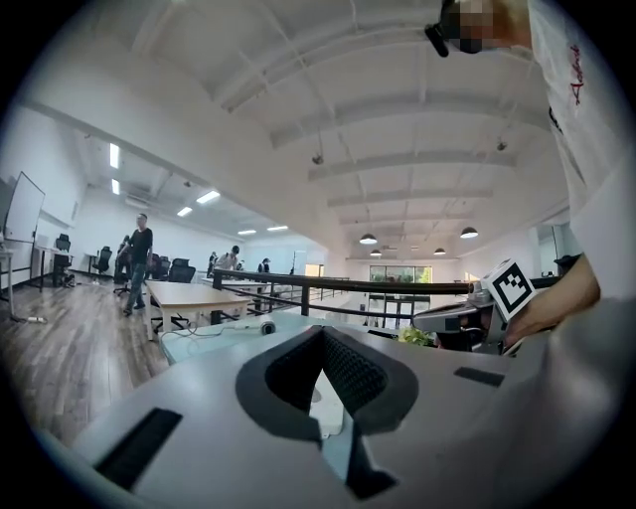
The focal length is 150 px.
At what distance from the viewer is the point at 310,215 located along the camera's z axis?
4.304 metres

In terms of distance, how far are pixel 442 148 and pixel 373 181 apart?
6.732 ft

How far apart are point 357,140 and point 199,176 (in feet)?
9.794

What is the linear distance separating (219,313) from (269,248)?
4.092 metres

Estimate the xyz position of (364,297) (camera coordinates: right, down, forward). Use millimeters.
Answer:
(2639, 2719, 8611)

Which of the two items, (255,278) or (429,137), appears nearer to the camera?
(255,278)

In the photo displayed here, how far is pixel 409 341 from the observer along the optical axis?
485mm

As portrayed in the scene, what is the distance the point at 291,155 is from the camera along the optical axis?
318.8cm

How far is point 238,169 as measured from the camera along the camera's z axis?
2.042 metres

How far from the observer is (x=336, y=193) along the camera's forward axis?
15.926 feet

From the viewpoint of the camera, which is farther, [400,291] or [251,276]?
[251,276]

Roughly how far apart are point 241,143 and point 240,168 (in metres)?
0.441

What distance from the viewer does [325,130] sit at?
7.411ft

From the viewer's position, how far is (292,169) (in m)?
3.323

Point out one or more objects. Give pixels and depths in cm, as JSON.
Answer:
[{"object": "hair dryer", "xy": [264, 326], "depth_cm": 58.4}]

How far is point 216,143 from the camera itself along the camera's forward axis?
62.86 inches

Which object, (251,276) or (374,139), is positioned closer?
(251,276)

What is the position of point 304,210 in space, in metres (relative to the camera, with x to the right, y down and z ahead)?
(-0.426, -1.155, 3.991)
